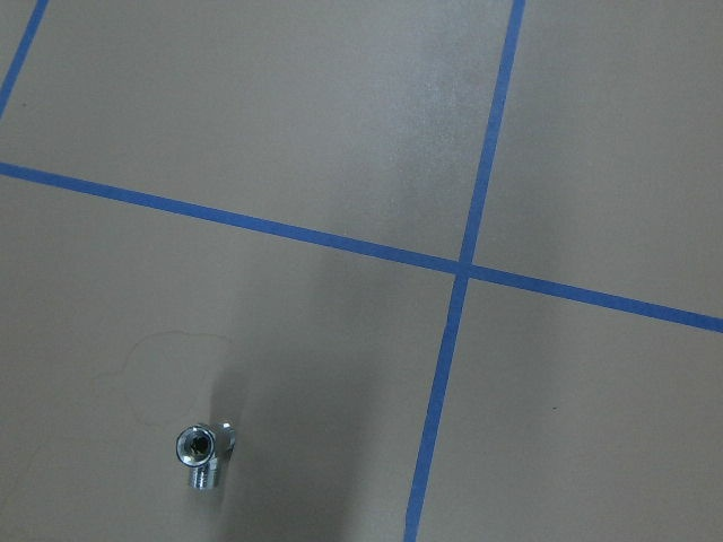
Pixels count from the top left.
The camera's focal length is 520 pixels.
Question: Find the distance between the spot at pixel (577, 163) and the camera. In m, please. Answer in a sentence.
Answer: I'd estimate 0.405m.

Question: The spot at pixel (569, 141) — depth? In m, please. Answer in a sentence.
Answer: Its depth is about 0.409m.

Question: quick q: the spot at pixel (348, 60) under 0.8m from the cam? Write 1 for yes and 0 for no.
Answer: 1

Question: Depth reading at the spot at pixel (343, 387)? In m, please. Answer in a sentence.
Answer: The depth is 0.378m.

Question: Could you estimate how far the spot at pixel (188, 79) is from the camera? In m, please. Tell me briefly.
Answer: Close to 0.432m.

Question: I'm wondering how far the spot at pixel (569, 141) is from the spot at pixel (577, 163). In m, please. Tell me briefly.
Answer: 0.019m or so.

